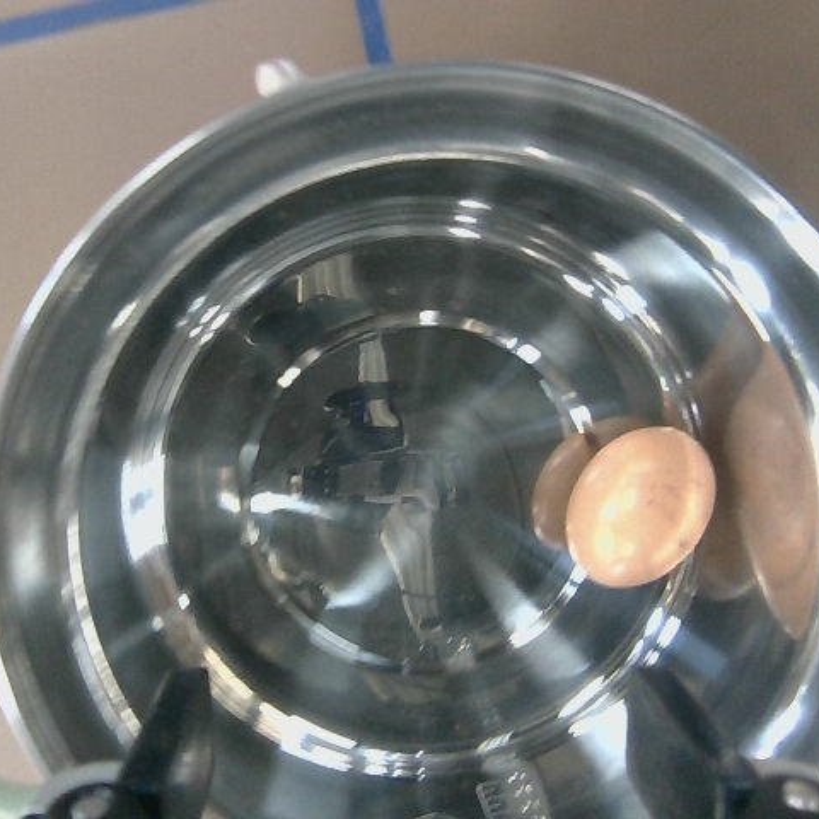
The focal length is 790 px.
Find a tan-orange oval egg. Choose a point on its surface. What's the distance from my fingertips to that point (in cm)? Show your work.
Where the fingertips would meet: pixel (415, 695), depth ~ 16.0 cm
Tan-orange oval egg: pixel (640, 511), depth ~ 26.9 cm
Forward = object depth - fingertip depth = 26.9 - 16.0 = 10.9 cm
Right of the fingertips ~ 8.5 cm
Down from the fingertips ~ -2.3 cm
Straight-line distance = sqrt(forward**2 + right**2 + down**2) = sqrt(10.9**2 + 8.5**2 + (-2.3)**2) = 14.0 cm
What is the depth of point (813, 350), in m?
0.216
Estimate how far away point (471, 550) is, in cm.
29.2
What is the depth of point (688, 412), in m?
0.274
